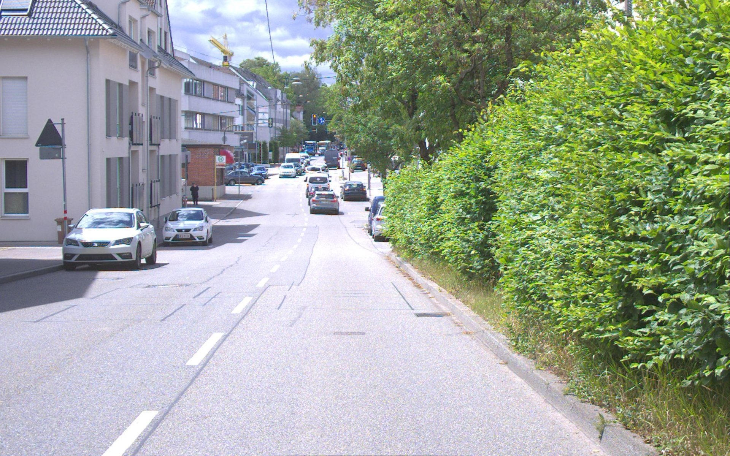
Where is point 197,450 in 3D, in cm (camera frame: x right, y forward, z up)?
(-104, 821, -142)

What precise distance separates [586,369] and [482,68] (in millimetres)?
13529

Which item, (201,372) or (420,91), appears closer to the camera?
(201,372)

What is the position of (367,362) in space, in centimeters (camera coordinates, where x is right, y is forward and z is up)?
(5, 1276, -135)

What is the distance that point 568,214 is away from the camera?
988 cm

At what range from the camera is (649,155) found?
7.72m

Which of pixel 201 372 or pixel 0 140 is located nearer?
pixel 201 372

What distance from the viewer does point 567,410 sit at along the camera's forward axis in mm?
9771

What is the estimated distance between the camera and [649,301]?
8.11 metres

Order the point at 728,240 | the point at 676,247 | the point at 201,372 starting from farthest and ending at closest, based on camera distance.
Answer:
1. the point at 201,372
2. the point at 676,247
3. the point at 728,240

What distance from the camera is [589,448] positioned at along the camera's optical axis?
8301 millimetres

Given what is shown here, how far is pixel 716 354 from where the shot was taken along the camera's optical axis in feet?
21.6

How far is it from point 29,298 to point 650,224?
50.6 ft

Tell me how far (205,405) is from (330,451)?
220 centimetres

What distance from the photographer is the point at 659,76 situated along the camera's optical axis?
7679 millimetres

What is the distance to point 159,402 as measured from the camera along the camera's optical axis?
10.1 meters

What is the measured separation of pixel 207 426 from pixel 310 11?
2356 cm

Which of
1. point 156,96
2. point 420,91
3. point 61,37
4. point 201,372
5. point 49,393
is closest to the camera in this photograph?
point 49,393

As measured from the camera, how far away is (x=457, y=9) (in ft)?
75.3

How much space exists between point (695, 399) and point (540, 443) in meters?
1.38

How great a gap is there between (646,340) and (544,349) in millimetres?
4246

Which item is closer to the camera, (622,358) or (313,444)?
(313,444)

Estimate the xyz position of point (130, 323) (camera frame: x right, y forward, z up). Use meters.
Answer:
(-2.95, 16.50, -1.26)
